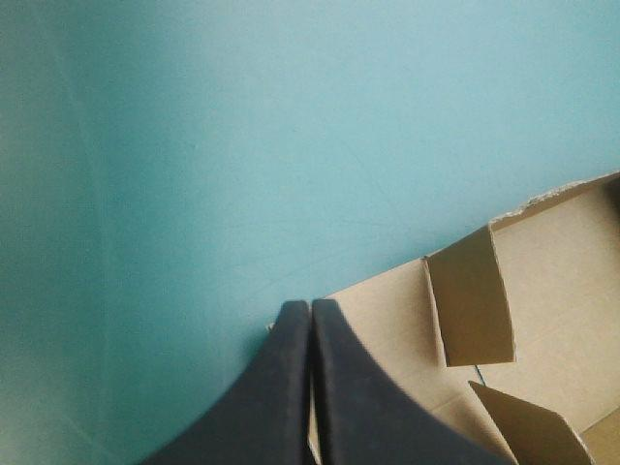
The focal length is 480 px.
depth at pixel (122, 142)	15.0 inches
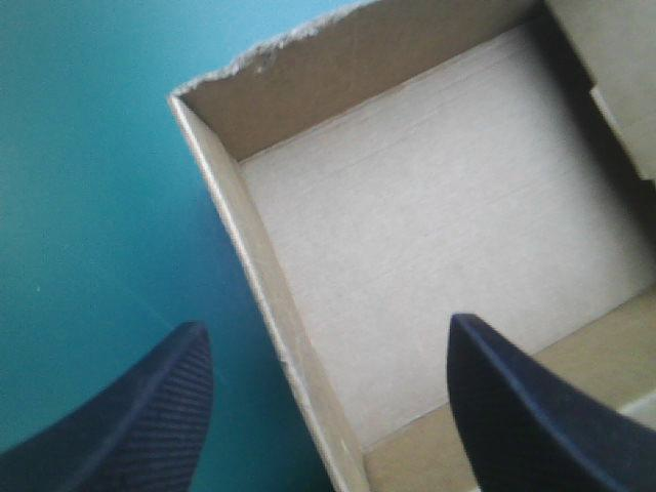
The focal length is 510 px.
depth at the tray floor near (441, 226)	12.0 inches
